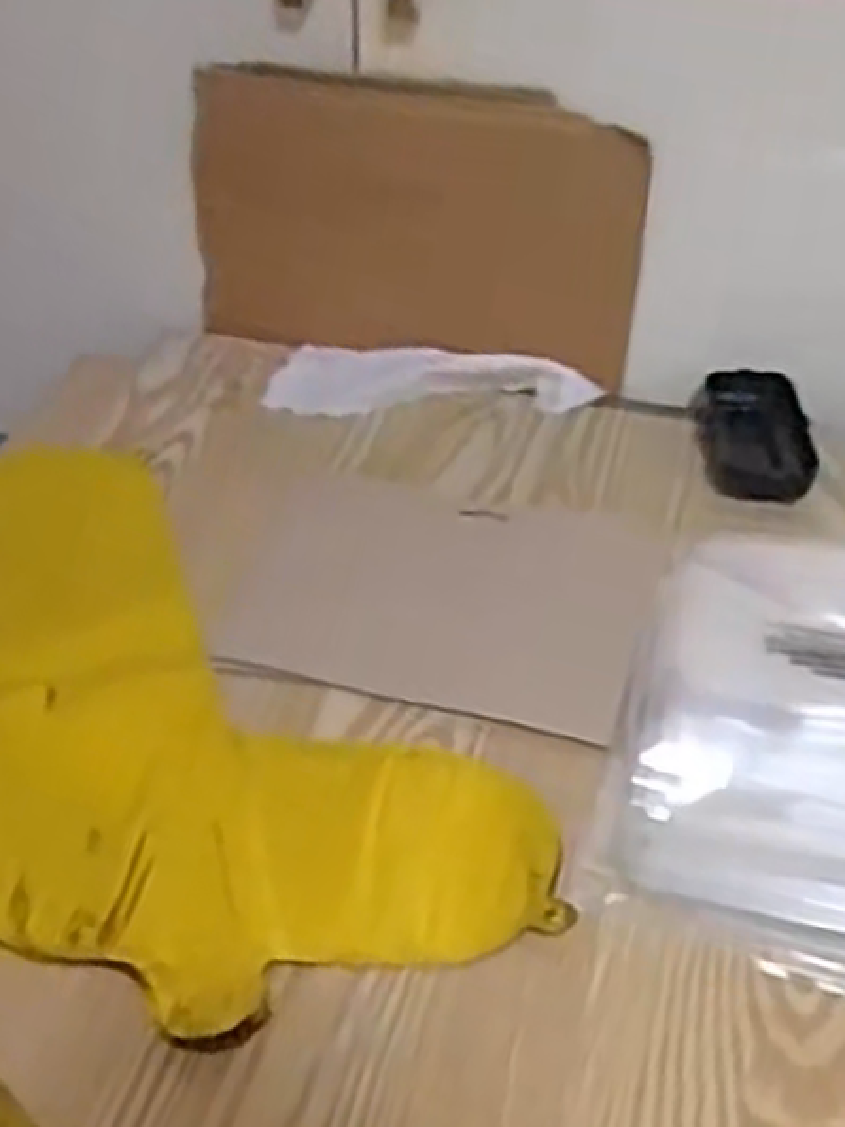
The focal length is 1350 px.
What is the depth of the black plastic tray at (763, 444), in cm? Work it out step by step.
Edges: (757, 370), (757, 501)
Physical size ≈ 7.6 cm
Apparent size = 501 - 370 = 131 px
Depth = focal length × physical size / apparent size = 1350 × 7.6 / 131 = 78.3 cm
